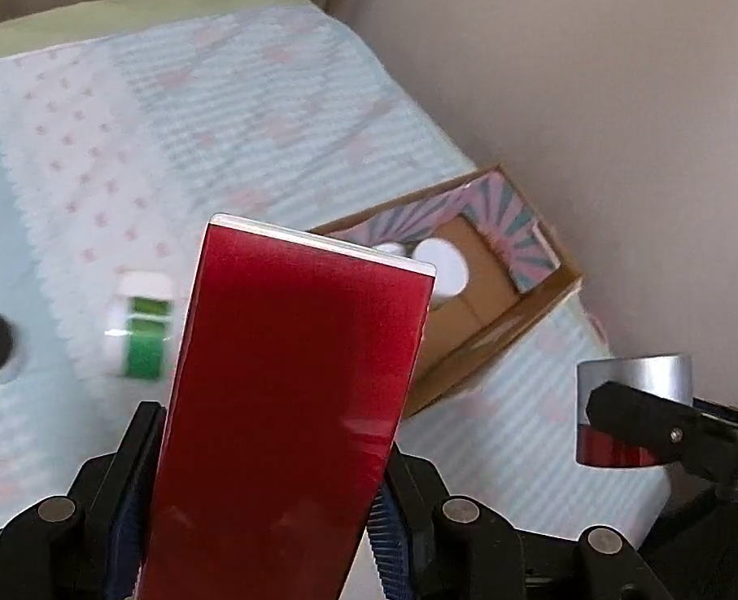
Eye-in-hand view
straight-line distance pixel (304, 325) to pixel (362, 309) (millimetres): 10
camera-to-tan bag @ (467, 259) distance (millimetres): Not in the image.
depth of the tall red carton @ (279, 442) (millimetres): 82
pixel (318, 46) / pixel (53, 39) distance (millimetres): 387
